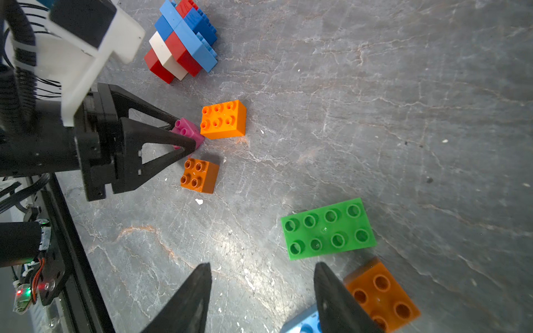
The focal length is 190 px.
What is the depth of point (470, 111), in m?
0.135
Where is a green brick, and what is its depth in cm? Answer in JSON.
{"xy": [328, 229], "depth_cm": 14.0}
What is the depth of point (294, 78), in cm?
19.9
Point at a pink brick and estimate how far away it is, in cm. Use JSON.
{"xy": [191, 132], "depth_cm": 22.5}
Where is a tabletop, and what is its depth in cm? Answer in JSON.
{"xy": [403, 115], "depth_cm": 15.2}
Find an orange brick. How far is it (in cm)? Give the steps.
Location: (223, 120)
Edge pixels: (201, 122), (246, 117)
Span in pixels = √((246 − 201)² + (122 − 117)²) = 45 px
True span ≈ 5.0 cm
Distance from the camera = focal length × true span / span in pixels = 190 × 5.0 / 45 = 21.1 cm
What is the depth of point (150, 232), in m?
0.239
